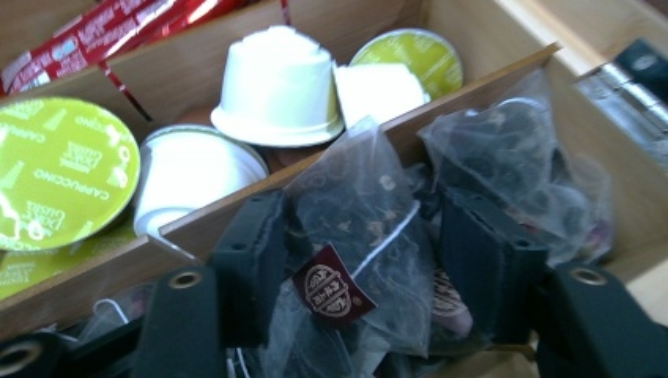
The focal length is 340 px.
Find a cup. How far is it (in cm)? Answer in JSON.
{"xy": [276, 109], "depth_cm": 11.9}
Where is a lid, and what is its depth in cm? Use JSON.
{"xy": [68, 145], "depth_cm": 11.1}
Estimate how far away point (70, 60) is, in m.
0.141
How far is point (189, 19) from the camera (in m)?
0.134
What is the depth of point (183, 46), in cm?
12.6
